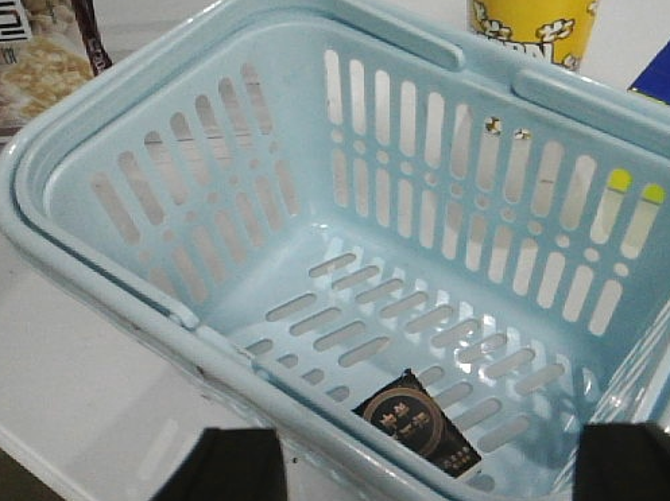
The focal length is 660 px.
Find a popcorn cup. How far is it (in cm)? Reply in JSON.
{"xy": [541, 22], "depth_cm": 48.1}
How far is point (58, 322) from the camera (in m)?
0.477
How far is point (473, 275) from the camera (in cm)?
46.6
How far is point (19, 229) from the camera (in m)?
0.281
